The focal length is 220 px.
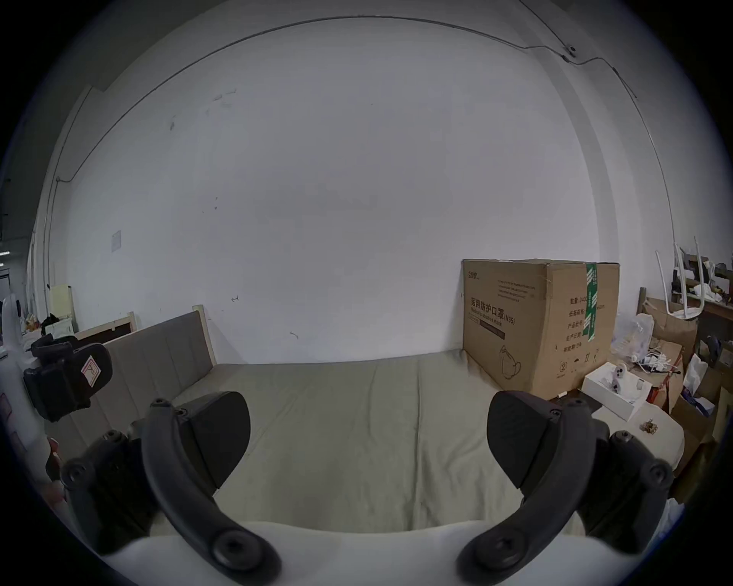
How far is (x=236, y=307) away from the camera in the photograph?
3.552ft

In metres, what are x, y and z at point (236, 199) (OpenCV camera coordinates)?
(-0.720, -0.523, 0.994)

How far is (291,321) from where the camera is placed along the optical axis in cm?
109.9

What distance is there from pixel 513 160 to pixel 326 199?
1.15 meters

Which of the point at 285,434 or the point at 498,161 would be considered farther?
the point at 498,161

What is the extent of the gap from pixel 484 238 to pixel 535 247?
1.317 feet

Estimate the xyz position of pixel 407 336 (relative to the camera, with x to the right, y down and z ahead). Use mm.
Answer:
(216, 227, 1119)

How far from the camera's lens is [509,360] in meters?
0.68

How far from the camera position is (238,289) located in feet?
3.51

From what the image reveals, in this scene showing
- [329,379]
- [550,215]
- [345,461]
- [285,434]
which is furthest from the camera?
[550,215]

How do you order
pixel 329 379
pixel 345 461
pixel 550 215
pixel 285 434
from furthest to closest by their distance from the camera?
pixel 550 215 → pixel 329 379 → pixel 285 434 → pixel 345 461

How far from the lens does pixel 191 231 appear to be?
1001mm

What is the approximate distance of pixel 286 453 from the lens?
48.8 centimetres

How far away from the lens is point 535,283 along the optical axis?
0.53 metres

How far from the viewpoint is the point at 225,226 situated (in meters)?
1.01

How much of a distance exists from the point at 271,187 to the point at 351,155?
0.45 metres

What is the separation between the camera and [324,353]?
3.685 ft

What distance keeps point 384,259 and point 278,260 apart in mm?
542

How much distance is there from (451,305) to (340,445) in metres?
0.87

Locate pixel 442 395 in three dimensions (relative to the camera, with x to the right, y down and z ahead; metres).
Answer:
(0.287, 0.385, 0.732)

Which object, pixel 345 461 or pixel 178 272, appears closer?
pixel 345 461

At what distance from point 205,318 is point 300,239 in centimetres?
77.8

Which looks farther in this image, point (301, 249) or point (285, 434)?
point (301, 249)
